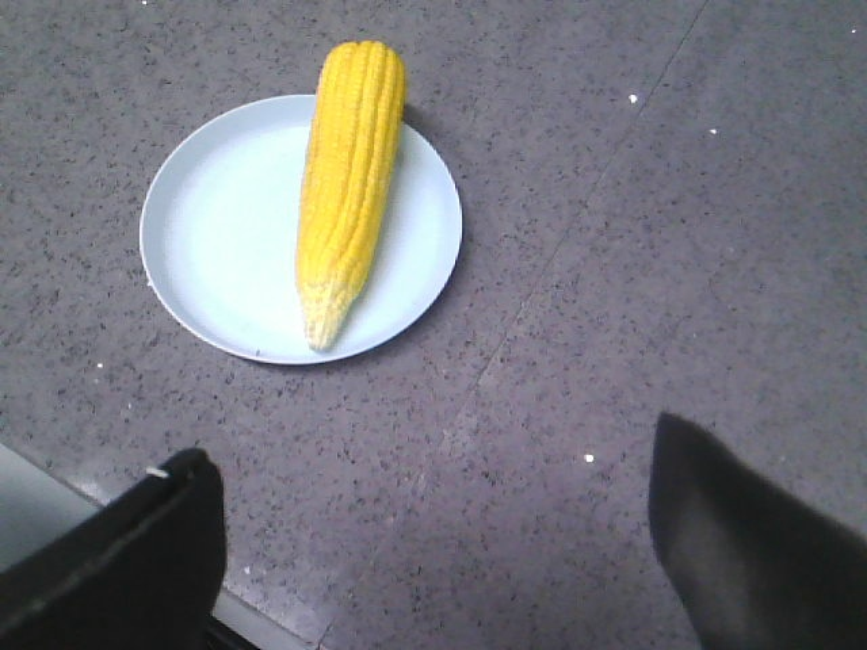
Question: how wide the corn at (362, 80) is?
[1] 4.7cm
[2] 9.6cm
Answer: [1]

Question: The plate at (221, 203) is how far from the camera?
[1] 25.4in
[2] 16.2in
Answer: [2]

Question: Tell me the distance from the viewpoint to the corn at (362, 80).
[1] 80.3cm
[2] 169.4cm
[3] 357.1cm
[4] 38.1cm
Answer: [4]

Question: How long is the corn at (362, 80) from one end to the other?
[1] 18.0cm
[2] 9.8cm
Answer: [1]

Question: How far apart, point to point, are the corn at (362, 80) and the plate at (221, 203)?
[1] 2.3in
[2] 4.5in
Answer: [2]

